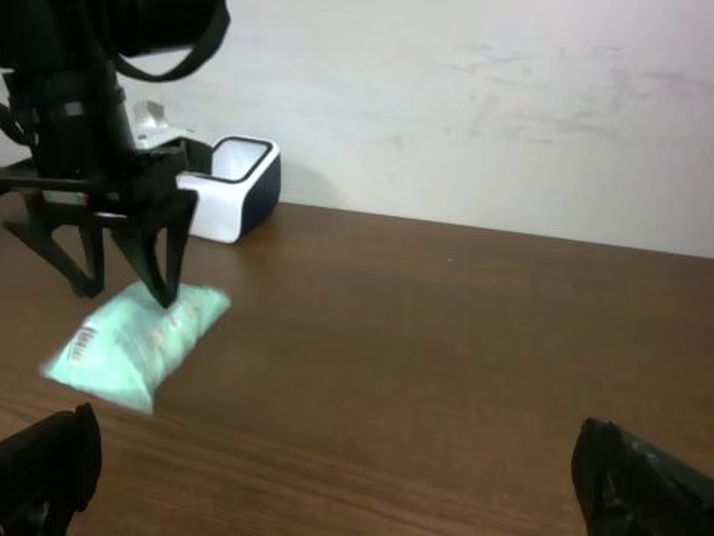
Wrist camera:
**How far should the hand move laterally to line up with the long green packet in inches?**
Left: 5.2 inches

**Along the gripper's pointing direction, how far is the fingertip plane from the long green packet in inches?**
8.0 inches

